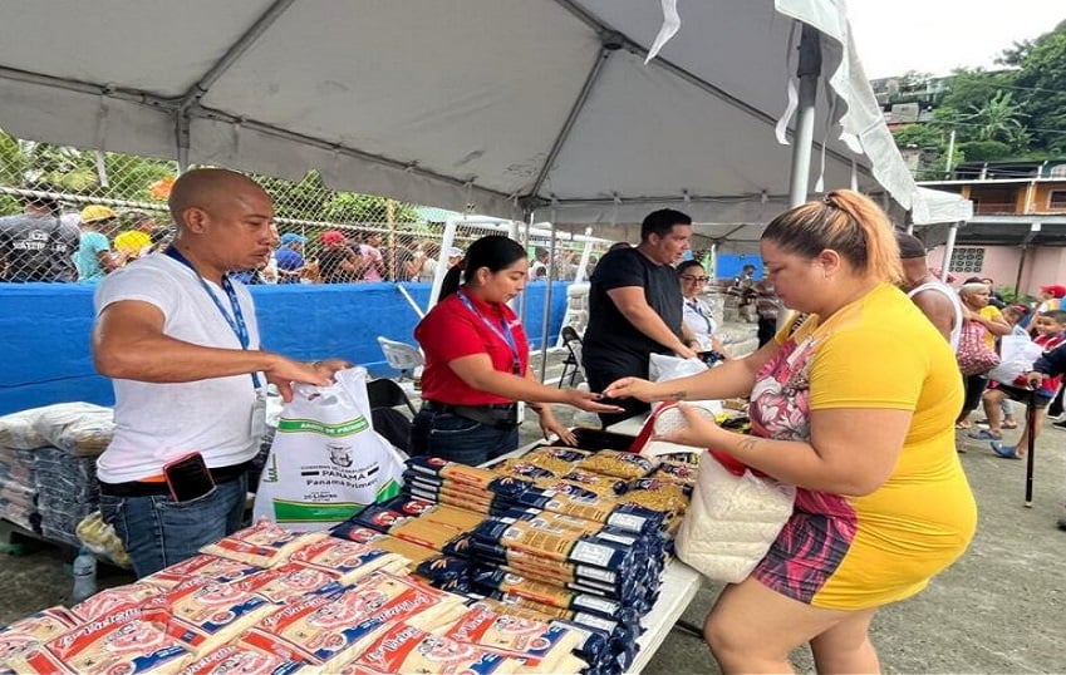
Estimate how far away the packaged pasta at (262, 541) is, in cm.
136.7
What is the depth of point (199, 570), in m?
1.264
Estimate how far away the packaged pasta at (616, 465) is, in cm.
217.8
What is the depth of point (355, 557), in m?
1.323
